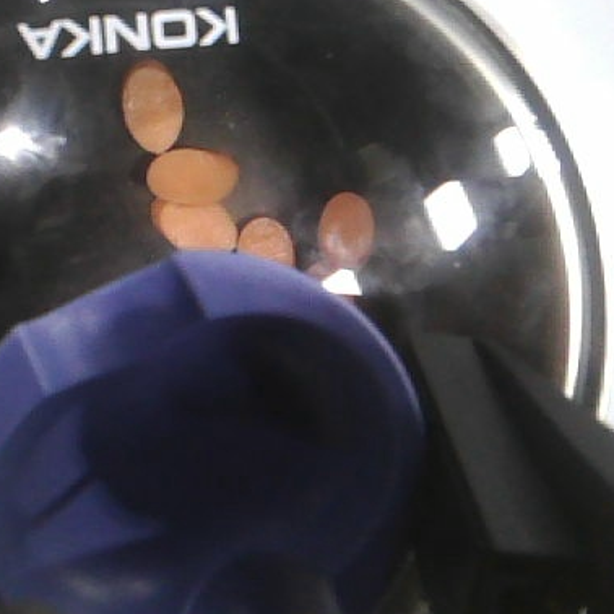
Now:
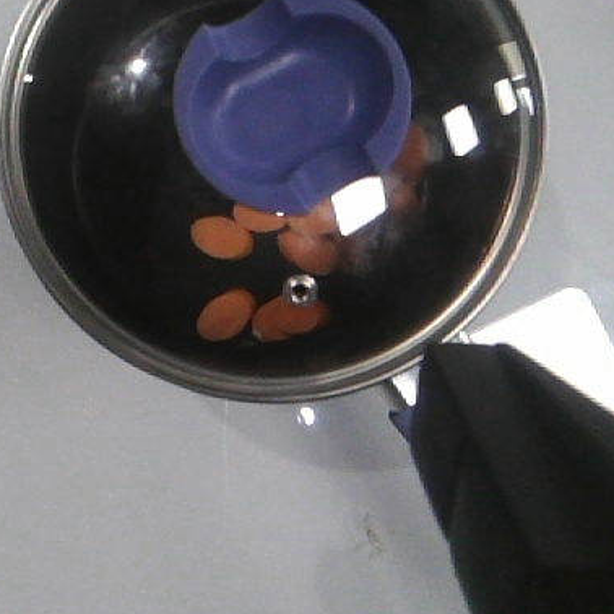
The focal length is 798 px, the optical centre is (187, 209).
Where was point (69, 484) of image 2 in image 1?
out of view
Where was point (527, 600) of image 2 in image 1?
on the gripper
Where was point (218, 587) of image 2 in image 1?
out of view
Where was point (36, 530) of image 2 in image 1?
out of view
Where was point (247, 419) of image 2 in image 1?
hidden
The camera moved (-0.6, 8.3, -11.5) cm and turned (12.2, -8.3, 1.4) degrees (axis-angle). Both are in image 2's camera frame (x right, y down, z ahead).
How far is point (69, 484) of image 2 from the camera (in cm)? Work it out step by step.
Match in image 1: out of view, so can't triangulate
Depth ≈ 33.1 cm
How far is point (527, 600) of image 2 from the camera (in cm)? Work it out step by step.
Match in image 1: it moves with the camera, so can't triangulate
Depth ≈ 7.7 cm
